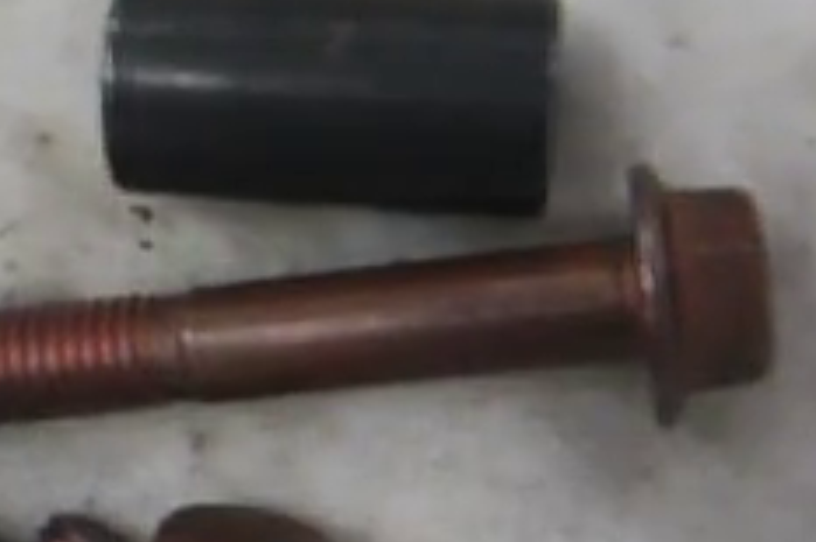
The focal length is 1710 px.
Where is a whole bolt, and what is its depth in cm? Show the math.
Location: (313, 326)
Edge pixels: (0, 304), (767, 293)
Size in the image = √((767 - 0)² + (304 - 293)²) = 767 px
Physical size ≈ 6.3 cm
Depth = focal length · physical size / size in the image = 1710 · 6.3 / 767 = 14.0 cm
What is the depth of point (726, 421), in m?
0.140
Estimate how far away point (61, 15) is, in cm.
14.1
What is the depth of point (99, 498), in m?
0.144
